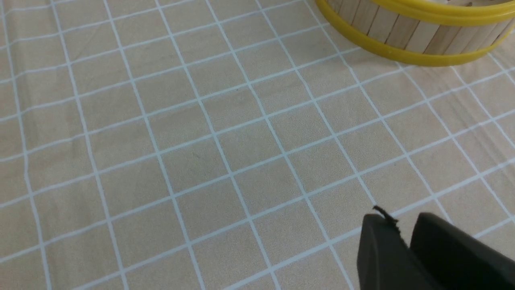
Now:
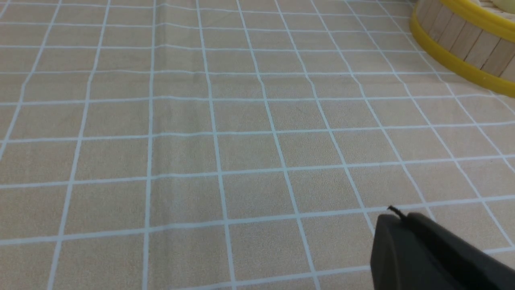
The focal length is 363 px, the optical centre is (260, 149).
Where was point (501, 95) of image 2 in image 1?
[408, 68]
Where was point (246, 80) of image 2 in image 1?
[131, 130]
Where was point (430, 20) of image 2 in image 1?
out of view
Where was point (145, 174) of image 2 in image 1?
out of view
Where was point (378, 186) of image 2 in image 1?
[281, 235]
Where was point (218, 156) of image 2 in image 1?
[113, 251]
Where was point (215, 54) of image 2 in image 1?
[90, 101]
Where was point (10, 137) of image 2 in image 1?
out of view
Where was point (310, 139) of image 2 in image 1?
[208, 196]
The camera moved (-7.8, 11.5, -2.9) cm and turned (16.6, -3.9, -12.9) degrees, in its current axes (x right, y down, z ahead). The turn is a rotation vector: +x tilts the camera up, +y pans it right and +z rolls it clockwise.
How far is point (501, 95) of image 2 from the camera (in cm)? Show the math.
Same point in image 1: (408, 68)
Lens distortion: small
With the camera's turn undone = (408, 68) rotated by (-16.6, 3.9, 12.9) degrees = (439, 211)
Parallax in y = 211 − 95 = 116 px
Pixels from centre = 211 − 149 = 62 px
Depth = (focal length × move down − pixels from centre × move ahead) ÷ parallax = (363 × 11.5 − 62 × (-2.9)) ÷ 116 = (4174.5 − (-179.8)) ÷ 116 = 4354.3 ÷ 116 = 37.5 cm
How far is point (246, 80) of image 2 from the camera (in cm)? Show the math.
Same point in image 1: (131, 130)
Lens distortion: small
With the camera's turn undone = (131, 130) rotated by (-16.6, 3.9, 12.9) degrees = (152, 209)
Parallax in y = 209 − 80 = 129 px
Pixels from centre = 209 − 149 = 60 px
Depth = (focal length × move down − pixels from centre × move ahead) ÷ parallax = (363 × 11.5 − 60 × (-2.9)) ÷ 129 = (4174.5 − (-174)) ÷ 129 = 4348.5 ÷ 129 = 33.7 cm
